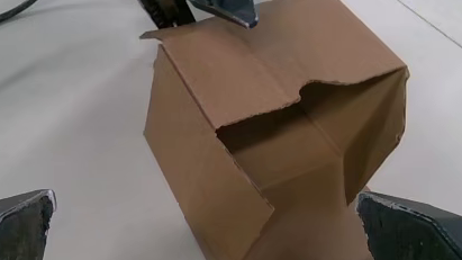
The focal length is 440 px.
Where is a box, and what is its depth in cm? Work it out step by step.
Position in the image: (297, 80)
Opposite edges: (174, 193), (407, 78)
Span in the image = sqrt((407 - 174)^2 + (193 - 78)^2) = 260 px
Physical span ≈ 12.7 cm
Distance = focal length * physical span / span in the image = 440 * 12.7 / 260 = 21.5 cm
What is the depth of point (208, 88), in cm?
18.9
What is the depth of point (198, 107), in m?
0.186
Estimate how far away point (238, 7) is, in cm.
19.3
